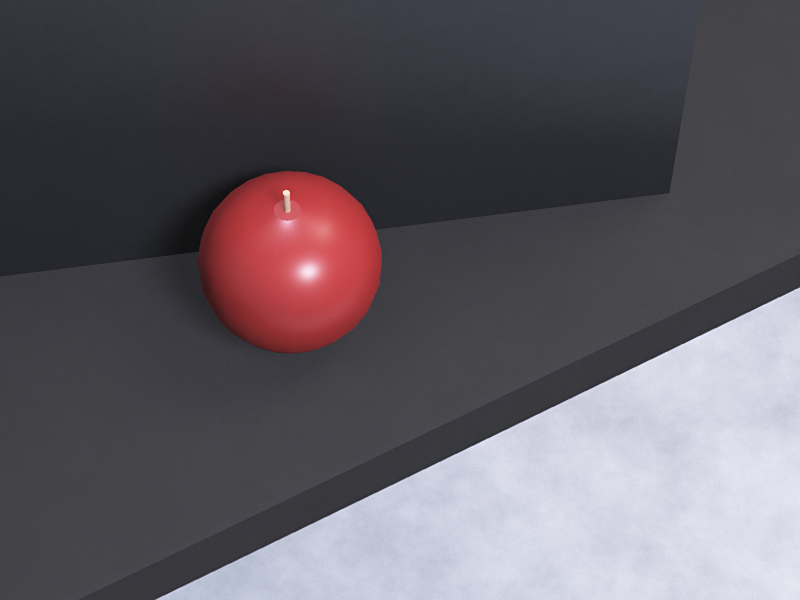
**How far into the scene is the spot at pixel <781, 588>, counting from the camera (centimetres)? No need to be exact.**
161 cm.

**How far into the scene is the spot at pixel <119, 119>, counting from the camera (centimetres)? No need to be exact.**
82 cm.

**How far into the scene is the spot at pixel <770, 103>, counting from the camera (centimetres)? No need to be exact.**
94 cm.

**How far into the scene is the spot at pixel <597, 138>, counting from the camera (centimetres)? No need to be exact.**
88 cm.

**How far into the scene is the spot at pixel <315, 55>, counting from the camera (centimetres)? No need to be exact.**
81 cm.

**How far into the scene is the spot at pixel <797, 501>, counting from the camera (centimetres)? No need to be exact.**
165 cm.

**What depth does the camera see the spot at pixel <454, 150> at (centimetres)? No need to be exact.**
87 cm.

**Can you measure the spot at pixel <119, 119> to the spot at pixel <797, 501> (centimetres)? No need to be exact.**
94 cm.

